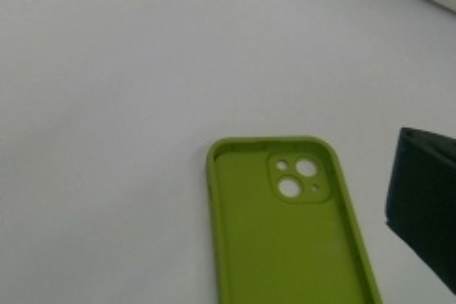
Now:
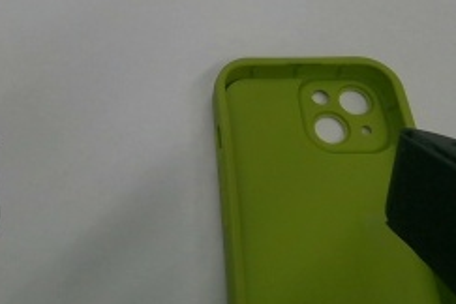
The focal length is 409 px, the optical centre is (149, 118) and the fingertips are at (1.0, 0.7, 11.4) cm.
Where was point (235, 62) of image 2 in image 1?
[220, 141]
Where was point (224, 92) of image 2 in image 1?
[213, 162]
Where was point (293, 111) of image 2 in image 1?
[263, 174]
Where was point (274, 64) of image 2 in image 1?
[248, 142]
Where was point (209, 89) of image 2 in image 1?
[202, 160]
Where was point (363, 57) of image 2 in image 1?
[310, 136]
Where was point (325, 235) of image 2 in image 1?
[287, 261]
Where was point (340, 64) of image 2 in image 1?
[295, 141]
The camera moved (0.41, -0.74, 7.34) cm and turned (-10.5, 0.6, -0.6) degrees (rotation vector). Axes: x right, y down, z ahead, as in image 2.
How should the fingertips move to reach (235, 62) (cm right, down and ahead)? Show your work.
Same point in image 1: (220, 141)
Lens distortion: small
Corrected for the turn = (220, 141) rotated by (10.5, -0.6, 0.6) degrees = (216, 66)
Disparity in x = 216 - 235 = -19 px
Pixels from centre = 216 - 149 = 67 px
Depth = (focal length * move right - pixels from centre * move ahead) / disparity = (409 * 0.41 - 67 * 7.34) / (-19) = (167.69 - 491.78) / (-19) = -324.09 / (-19) = 17.1 cm
Right of the camera = (x - centre x) * depth / focal length = (235 - 149) * 17.1 / 409 = 3.6 cm
Down from the camera = (y - centre y) * depth / focal length = (62 - 118) * 17.1 / 409 = -2.3 cm
Offset = (right, down, depth) - fingertips = (3.6, -2.3, 17.1) - (1.0, 0.7, 11.4) = (2.6, -3.0, 5.7) cm
Is that point where the fingertips would close? no
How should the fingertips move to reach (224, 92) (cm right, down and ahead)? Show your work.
Same point in image 1: (213, 162)
Lens distortion: small
Corrected for the turn = (213, 162) rotated by (10.5, -0.6, 0.6) degrees = (208, 87)
Disparity in x = 208 - 224 = -16 px
Pixels from centre = 208 - 149 = 59 px
Depth = (focal length * move right - pixels from centre * move ahead) / disparity = (409 * 0.41 - 59 * 7.34) / (-16) = (167.69 - 433.06) / (-16) = -265.37 / (-16) = 16.6 cm
Right of the camera = (x - centre x) * depth / focal length = (224 - 149) * 16.6 / 409 = 3.0 cm
Down from the camera = (y - centre y) * depth / focal length = (92 - 118) * 16.6 / 409 = -1.1 cm
Offset = (right, down, depth) - fingertips = (3.0, -1.1, 16.6) - (1.0, 0.7, 11.4) = (2.0, -1.8, 5.2) cm
Is that point where the fingertips would close? no
